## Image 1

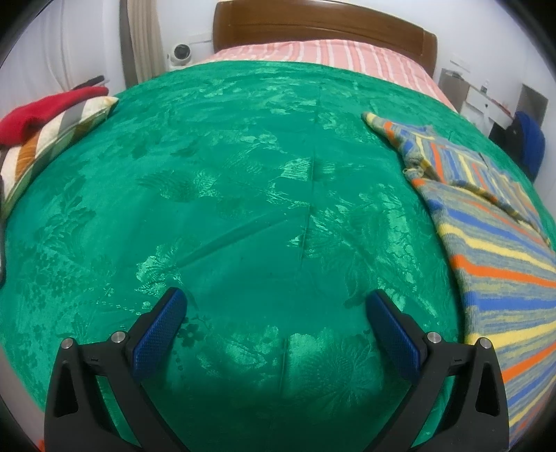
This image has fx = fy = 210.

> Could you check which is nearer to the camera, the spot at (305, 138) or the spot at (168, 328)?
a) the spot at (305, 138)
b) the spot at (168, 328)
b)
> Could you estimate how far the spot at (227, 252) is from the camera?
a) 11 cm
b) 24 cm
a)
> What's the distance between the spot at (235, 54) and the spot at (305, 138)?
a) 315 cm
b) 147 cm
b)
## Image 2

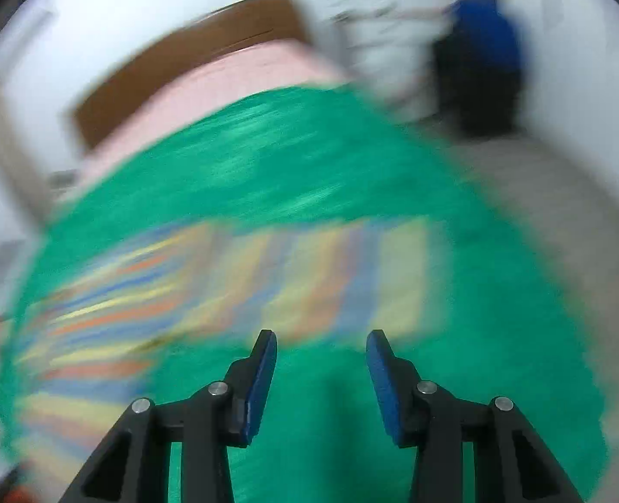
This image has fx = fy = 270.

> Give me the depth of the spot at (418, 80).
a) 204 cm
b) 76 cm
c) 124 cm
c)
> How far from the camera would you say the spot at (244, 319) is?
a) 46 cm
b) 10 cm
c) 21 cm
c)
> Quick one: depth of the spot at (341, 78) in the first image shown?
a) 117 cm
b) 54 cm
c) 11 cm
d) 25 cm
b)
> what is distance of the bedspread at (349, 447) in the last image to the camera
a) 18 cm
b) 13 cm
b)
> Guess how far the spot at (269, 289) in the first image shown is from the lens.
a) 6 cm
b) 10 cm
b)
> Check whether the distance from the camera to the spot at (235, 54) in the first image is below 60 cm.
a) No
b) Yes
a)
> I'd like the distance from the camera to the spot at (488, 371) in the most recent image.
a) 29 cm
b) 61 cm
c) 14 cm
c)
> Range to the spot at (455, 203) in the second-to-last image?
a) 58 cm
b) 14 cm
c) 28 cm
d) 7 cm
b)
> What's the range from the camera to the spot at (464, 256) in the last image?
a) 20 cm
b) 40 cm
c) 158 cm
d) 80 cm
a)
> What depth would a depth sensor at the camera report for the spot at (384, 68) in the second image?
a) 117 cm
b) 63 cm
a)
